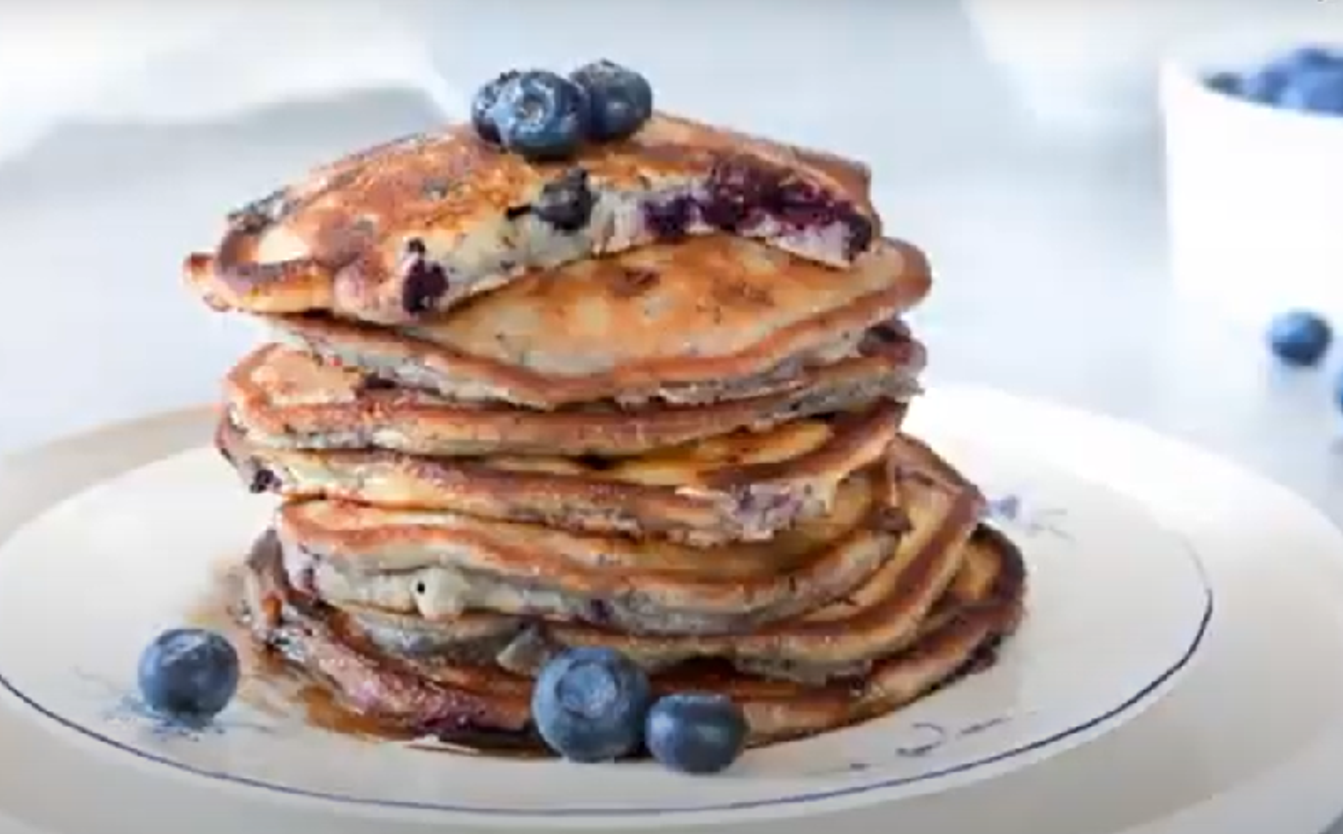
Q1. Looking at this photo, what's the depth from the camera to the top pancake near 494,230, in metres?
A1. ~0.551 metres

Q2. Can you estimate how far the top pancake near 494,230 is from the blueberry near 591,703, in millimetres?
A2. ~66 millimetres

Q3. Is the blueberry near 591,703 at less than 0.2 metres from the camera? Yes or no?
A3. no

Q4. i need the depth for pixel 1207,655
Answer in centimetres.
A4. ~56.8 centimetres

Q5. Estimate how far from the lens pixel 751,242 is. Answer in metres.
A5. ~0.567 metres

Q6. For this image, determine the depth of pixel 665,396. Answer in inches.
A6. ~21.5 inches

